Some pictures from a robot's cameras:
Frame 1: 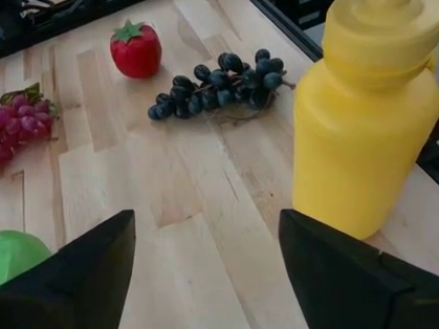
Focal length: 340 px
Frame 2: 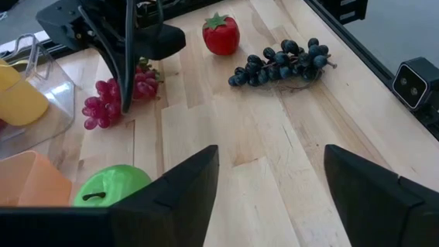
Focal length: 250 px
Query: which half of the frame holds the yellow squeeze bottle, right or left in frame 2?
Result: left
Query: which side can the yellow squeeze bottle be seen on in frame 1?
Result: right
